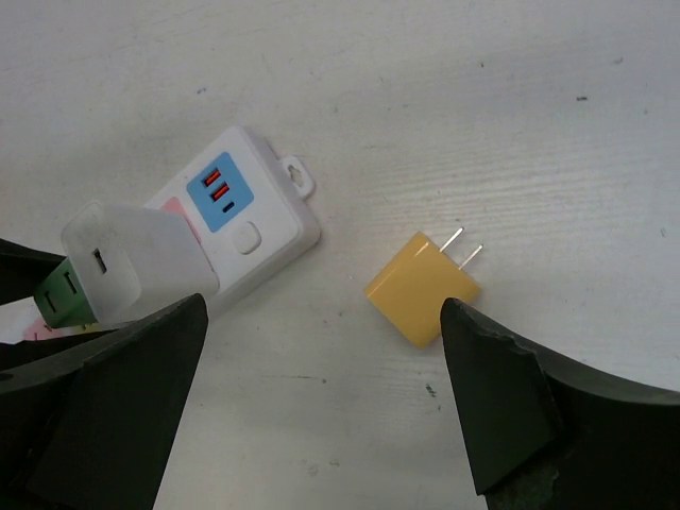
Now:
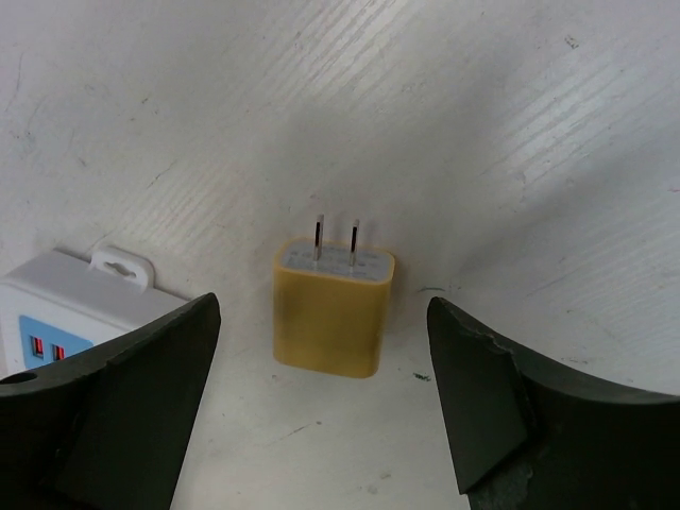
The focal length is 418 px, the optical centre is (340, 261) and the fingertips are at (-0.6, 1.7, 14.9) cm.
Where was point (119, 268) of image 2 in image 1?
[295, 174]
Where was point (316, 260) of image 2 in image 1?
[445, 245]
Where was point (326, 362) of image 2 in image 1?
[400, 316]
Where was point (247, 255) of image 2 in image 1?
[386, 226]
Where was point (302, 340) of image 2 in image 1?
[398, 289]
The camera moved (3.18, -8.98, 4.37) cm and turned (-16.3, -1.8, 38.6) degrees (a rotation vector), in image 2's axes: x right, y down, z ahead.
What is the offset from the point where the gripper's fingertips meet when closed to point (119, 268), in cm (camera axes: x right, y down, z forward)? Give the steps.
Match in image 1: (295, 174)
Lens distortion: small
With the camera's turn undone = (295, 174) rotated by (16.3, 1.8, -38.6) degrees = (215, 98)
Parallax in y = 98 - 268 = -170 px
Pixels from centre = 98 - 261 = -163 px
Depth = (focal length × move down - pixels from centre × move ahead) / parallax = (418 × (-8.98) - (-163) × 4.37) / (-170) = (-3753.64 - (-712.31)) / (-170) = -3041.33 / (-170) = 17.9 cm
Right of the camera = (x - centre x) × depth / focal length = (119 - 340) × 17.9 / 418 = -9.5 cm
Down from the camera = (y - centre y) × depth / focal length = (268 - 261) × 17.9 / 418 = 0.3 cm
Offset = (right, down, depth) - fingertips = (-9.5, 0.3, 17.9) - (-0.6, 1.7, 14.9) = (-8.9, -1.4, 3.0) cm
Between the fingers? no
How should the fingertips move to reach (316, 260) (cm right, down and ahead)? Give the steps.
Match in image 1: (445, 245)
Lens distortion: small
With the camera's turn undone = (445, 245) rotated by (16.3, 1.8, -38.6) degrees = (390, 56)
Parallax in y = 56 - 260 = -204 px
Pixels from centre = 56 - 261 = -205 px
Depth = (focal length × move down - pixels from centre × move ahead) / parallax = (418 × (-8.98) - (-205) × 4.37) / (-204) = (-3753.64 - (-895.85)) / (-204) = -2857.79 / (-204) = 14.0 cm
Right of the camera = (x - centre x) × depth / focal length = (316 - 340) × 14.0 / 418 = -0.8 cm
Down from the camera = (y - centre y) × depth / focal length = (260 - 261) × 14.0 / 418 = 0.0 cm
Offset = (right, down, depth) - fingertips = (-0.8, 0.0, 14.0) - (-0.6, 1.7, 14.9) = (-0.2, -1.7, -0.9) cm
Between the fingers? maybe
